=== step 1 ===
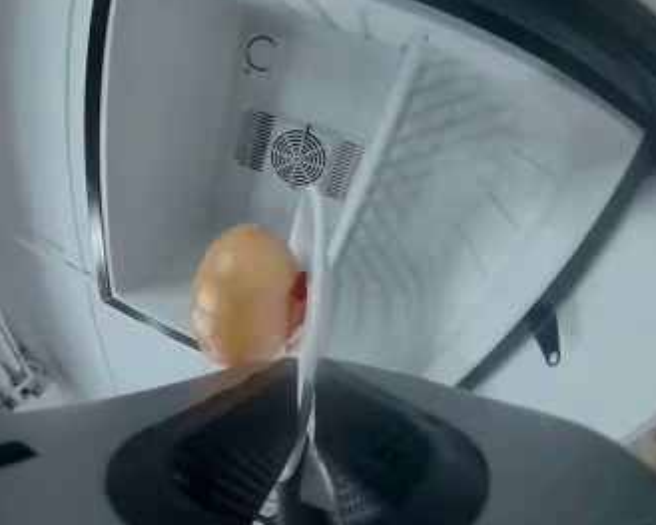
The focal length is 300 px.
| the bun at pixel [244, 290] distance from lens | 156 mm |
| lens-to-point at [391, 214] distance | 444 mm |
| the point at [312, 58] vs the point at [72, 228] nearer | the point at [312, 58] |
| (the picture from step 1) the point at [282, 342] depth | 168 mm |
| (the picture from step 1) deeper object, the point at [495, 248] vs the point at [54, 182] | the point at [54, 182] |
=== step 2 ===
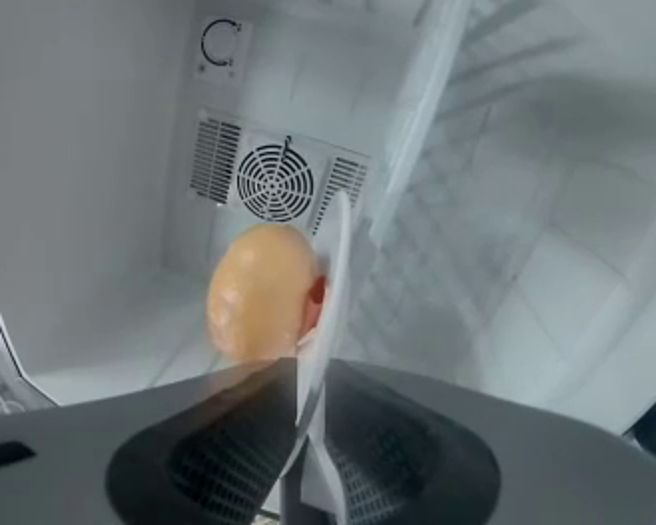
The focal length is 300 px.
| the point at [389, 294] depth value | 347 mm |
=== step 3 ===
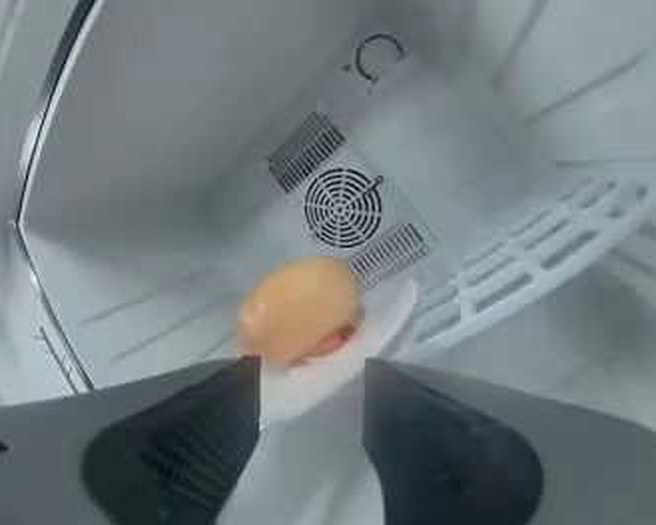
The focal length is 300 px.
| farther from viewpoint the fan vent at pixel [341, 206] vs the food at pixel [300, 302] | the fan vent |
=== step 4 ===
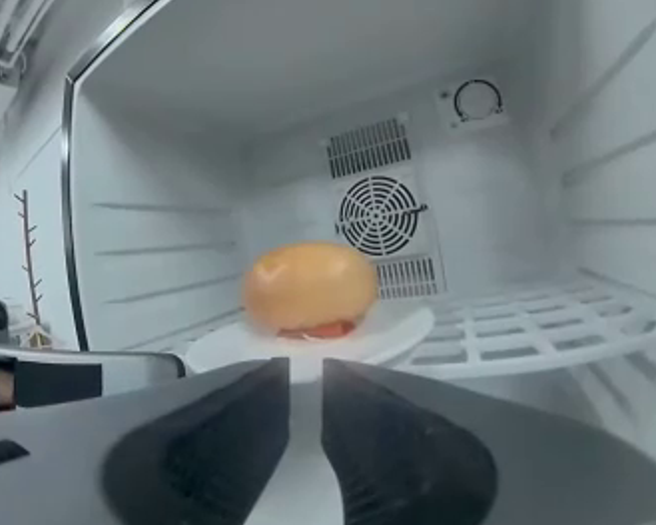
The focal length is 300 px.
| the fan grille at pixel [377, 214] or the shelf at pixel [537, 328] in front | the shelf |
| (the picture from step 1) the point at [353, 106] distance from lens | 363 mm |
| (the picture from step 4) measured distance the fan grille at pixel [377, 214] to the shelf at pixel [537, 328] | 190 mm |
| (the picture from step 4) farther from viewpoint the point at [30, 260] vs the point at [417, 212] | the point at [30, 260] |
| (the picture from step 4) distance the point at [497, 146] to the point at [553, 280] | 136 mm |
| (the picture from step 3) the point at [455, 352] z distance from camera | 309 mm |
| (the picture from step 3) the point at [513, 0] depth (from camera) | 97 mm |
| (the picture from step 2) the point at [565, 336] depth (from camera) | 197 mm |
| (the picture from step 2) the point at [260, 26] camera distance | 225 mm |
